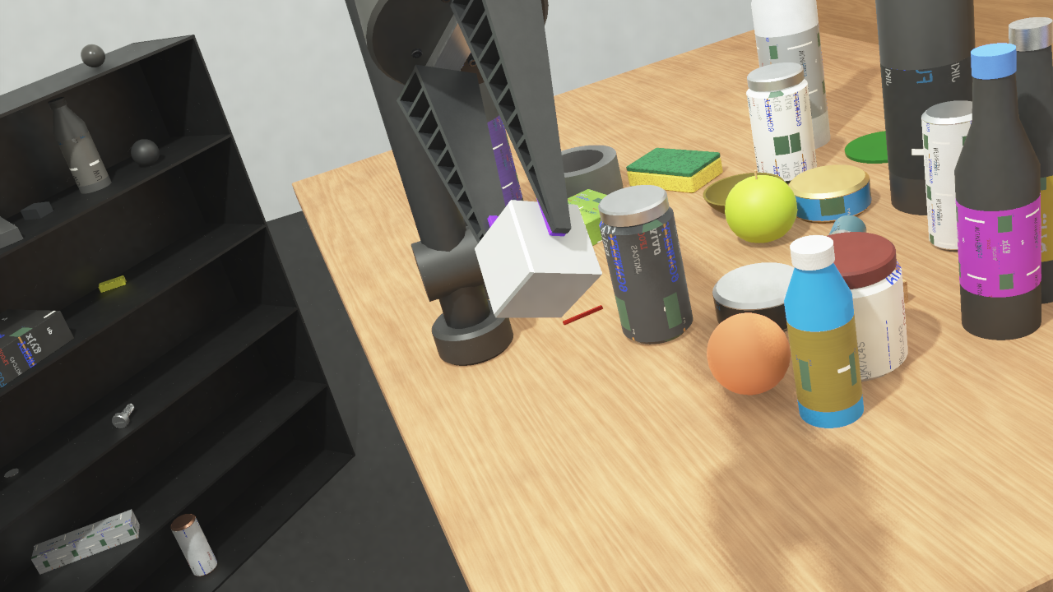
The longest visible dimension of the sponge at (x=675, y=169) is 118 millimeters.
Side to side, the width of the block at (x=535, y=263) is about 44 millimeters.
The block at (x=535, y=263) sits 367 millimeters from the camera.
